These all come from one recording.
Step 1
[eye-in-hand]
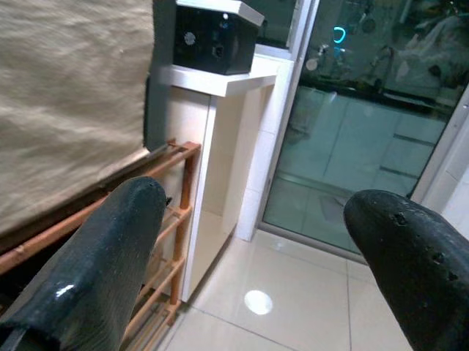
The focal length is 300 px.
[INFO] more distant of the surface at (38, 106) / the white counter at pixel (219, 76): the white counter at pixel (219, 76)
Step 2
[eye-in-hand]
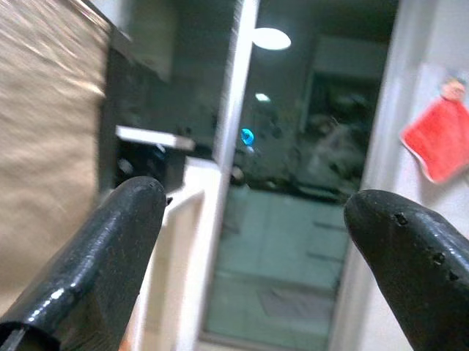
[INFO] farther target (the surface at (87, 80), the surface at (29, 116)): the surface at (87, 80)
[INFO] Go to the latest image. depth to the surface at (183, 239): 40 in
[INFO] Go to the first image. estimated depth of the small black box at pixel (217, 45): 27 in
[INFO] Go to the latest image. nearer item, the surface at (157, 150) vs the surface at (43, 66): the surface at (43, 66)
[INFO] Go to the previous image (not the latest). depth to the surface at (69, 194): 15 in
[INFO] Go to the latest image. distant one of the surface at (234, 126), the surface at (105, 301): the surface at (234, 126)
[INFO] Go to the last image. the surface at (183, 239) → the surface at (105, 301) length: 39 in
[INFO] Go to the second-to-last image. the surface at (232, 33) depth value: 26 in
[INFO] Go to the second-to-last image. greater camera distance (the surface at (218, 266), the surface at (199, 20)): the surface at (218, 266)
